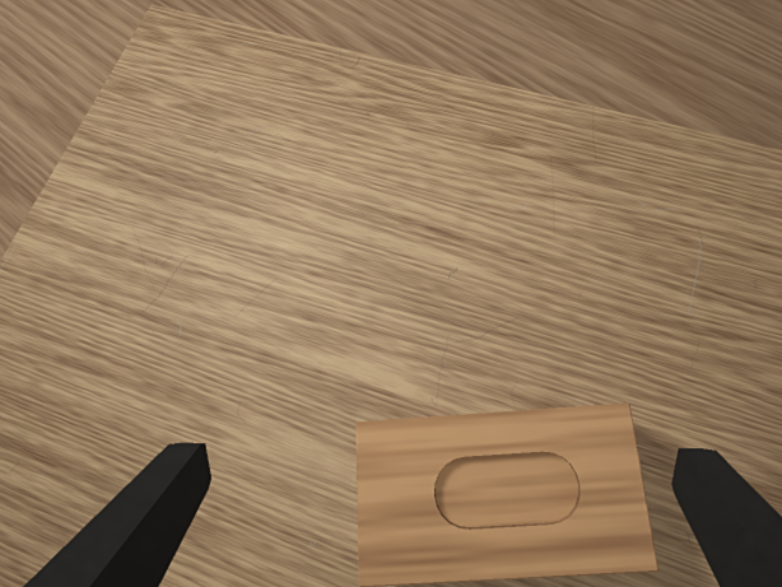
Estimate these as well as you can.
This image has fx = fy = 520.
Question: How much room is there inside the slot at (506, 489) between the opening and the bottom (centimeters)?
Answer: 0.4

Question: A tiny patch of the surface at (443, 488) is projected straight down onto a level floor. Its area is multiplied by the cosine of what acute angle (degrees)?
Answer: 1

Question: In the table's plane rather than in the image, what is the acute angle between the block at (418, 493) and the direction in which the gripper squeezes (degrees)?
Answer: 4

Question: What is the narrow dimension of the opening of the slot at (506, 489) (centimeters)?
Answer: 2.1

